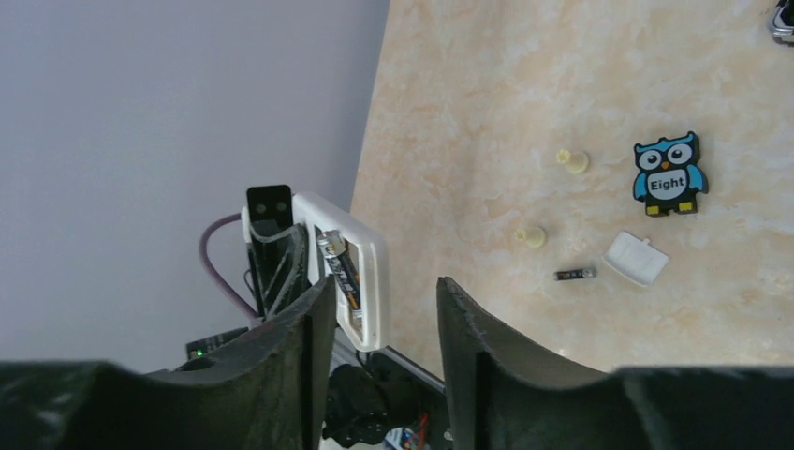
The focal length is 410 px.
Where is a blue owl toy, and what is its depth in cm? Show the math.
Position in the image: (670, 178)
Opposite edges: (660, 140), (675, 211)
Span in the image = √((675 - 660)² + (211 - 140)²) = 73 px
Physical span ≈ 6.6 cm
Distance = focal length · physical span / span in the image = 410 · 6.6 / 73 = 37.1 cm
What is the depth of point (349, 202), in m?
0.819
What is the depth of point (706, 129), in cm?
35.1
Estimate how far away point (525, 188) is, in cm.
48.3
